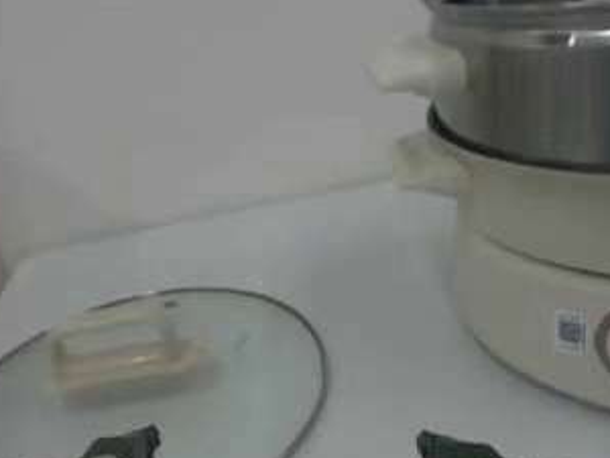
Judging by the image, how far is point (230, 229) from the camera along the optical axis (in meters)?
0.702

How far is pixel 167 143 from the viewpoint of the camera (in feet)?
2.367

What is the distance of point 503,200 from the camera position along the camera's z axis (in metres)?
0.361

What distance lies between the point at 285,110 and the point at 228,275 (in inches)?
7.98

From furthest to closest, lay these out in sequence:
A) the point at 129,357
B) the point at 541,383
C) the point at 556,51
the point at 129,357
the point at 541,383
the point at 556,51

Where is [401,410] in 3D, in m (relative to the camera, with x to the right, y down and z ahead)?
(0.059, 0.112, 0.411)

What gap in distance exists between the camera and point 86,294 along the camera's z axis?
0.623 meters

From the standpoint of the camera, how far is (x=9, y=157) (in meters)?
0.716

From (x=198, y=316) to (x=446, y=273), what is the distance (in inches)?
8.09

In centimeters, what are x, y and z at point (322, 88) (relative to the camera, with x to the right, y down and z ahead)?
(1.7, -14.4, 70.9)

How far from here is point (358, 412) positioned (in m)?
0.416

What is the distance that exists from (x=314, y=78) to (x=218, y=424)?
1.316 feet

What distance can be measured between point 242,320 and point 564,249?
26.5 centimetres

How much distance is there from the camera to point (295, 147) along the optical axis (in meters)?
0.732

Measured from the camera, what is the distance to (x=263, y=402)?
1.433 feet

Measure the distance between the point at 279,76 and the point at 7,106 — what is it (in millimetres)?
288

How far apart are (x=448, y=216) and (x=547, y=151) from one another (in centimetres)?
31.4

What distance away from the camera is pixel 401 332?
48.5cm

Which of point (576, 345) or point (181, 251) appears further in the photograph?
point (181, 251)

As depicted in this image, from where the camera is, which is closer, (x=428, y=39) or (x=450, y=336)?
(x=428, y=39)

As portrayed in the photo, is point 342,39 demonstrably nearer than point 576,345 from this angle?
No

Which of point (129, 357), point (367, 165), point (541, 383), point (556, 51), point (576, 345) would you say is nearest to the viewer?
point (556, 51)

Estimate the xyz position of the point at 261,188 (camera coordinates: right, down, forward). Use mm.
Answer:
(-50, -44, 747)
